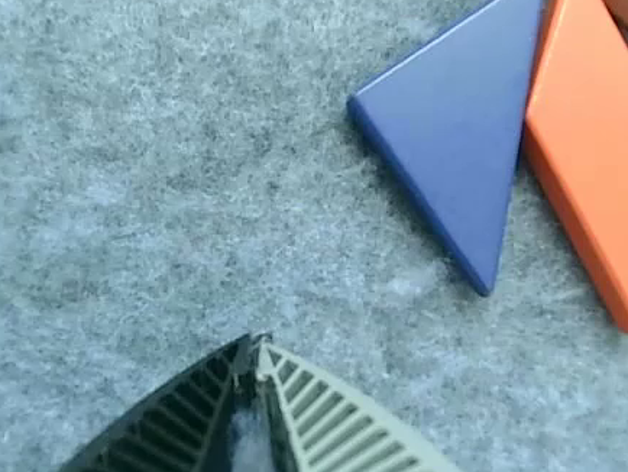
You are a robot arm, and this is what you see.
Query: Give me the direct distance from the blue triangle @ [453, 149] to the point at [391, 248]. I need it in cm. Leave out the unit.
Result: 2.3
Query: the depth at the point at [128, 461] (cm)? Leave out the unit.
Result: 9.1
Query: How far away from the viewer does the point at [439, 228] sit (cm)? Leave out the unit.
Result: 12.5
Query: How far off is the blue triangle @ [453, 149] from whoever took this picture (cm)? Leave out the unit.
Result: 12.6
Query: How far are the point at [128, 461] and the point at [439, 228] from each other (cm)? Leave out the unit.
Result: 6.9
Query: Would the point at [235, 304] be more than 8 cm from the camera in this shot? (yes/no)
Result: Yes
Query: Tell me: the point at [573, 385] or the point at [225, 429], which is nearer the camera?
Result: point at [225, 429]
